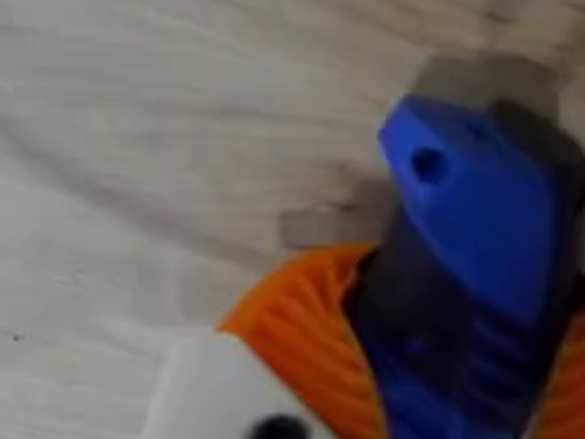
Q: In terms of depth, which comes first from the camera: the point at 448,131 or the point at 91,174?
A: point at 448,131
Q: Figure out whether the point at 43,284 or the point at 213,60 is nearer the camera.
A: point at 213,60
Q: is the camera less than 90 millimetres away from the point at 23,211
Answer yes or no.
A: No
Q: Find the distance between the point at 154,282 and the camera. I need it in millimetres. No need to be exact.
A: 213
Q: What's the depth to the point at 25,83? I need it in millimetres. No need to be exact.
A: 191
